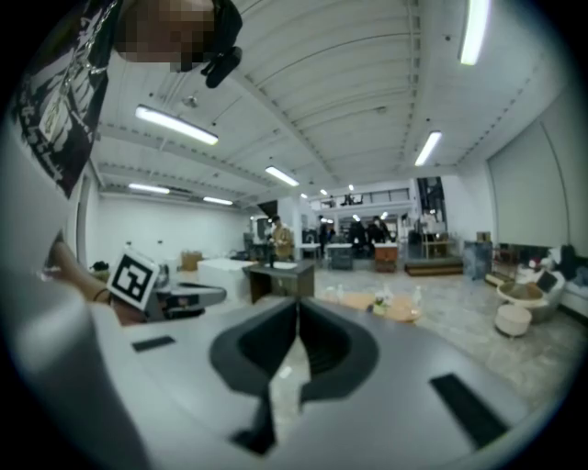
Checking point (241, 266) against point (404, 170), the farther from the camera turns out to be point (404, 170).
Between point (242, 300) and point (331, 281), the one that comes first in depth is point (242, 300).
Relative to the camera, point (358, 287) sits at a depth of 2.63 m.
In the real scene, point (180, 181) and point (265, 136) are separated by 3.15 m, point to point.
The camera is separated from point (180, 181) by 3.24 m.
